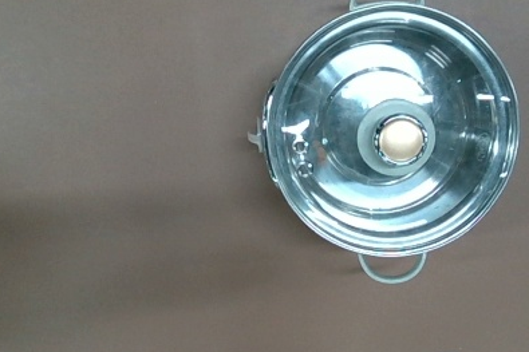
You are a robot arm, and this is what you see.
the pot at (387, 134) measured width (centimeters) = 24.1
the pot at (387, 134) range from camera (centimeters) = 44.8
